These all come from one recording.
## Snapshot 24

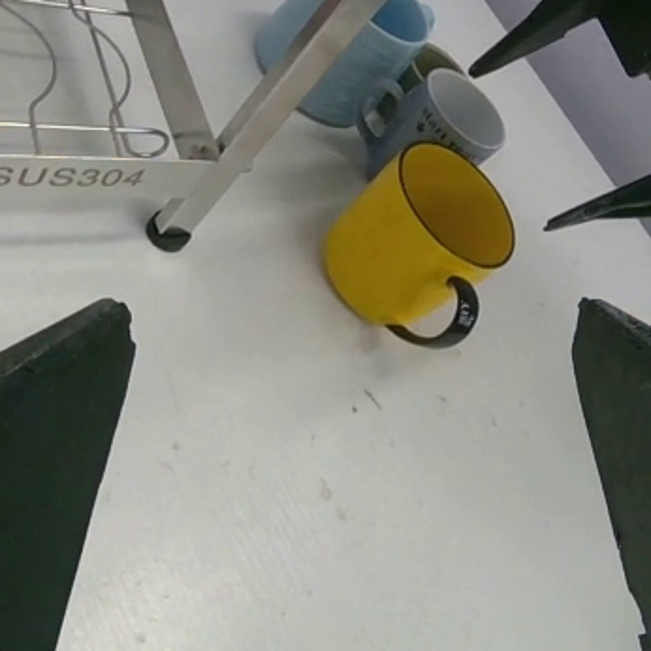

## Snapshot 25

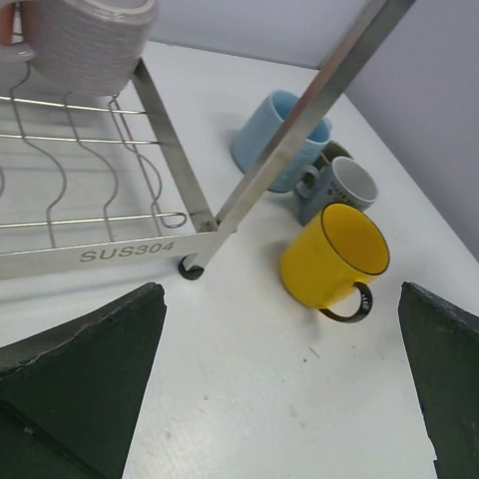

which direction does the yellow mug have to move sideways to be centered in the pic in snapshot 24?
Left.
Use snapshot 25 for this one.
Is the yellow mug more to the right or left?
Right.
